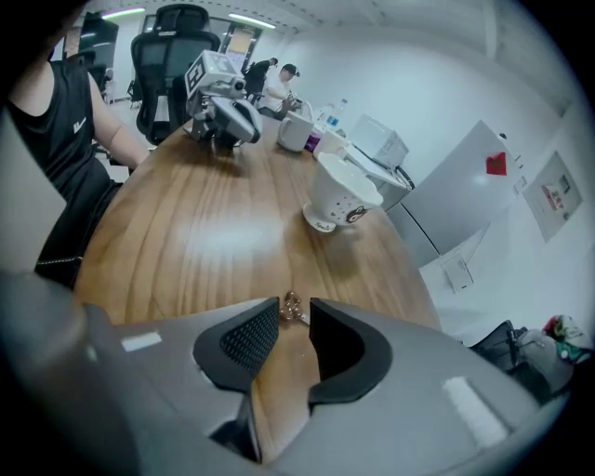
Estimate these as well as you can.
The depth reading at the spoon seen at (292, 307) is 13 centimeters.
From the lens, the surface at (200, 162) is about 19 centimeters away.
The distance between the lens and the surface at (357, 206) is 15 centimeters.
